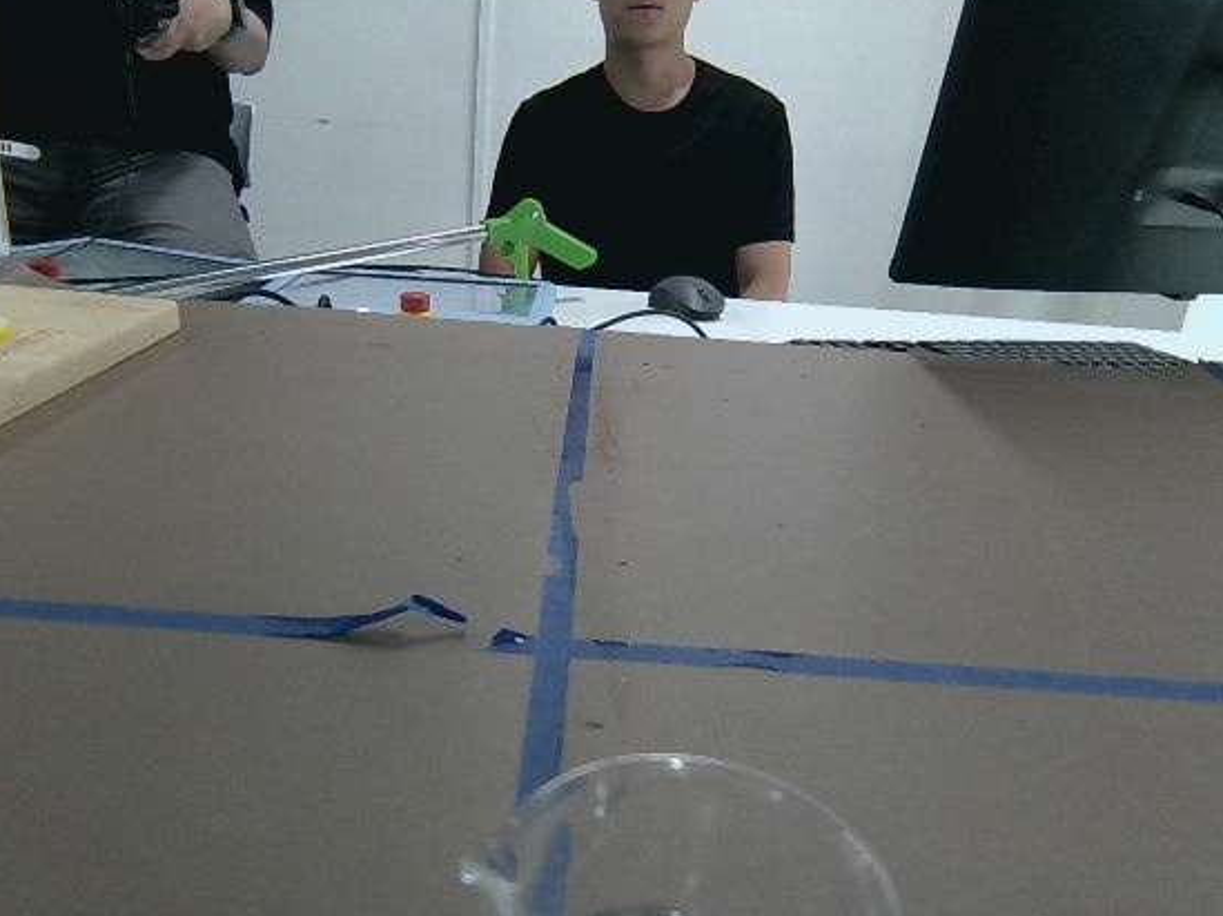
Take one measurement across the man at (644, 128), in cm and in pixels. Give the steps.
Physical size: about 43.8 cm
Edge pixels: (512, 119), (790, 138)
Size in pixels = sqrt((790 - 512)^2 + (138 - 119)^2) = 279 px
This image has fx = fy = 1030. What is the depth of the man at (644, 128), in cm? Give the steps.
Depth = focal length * physical size / size in pixels = 1030 * 43.8 / 279 = 161.7 cm
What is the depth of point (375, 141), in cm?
243.1
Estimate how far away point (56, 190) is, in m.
1.555
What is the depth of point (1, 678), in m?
0.263
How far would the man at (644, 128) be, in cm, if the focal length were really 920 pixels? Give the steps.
Depth = focal length * physical size / size in pixels = 920 * 43.8 / 279 = 144.4 cm
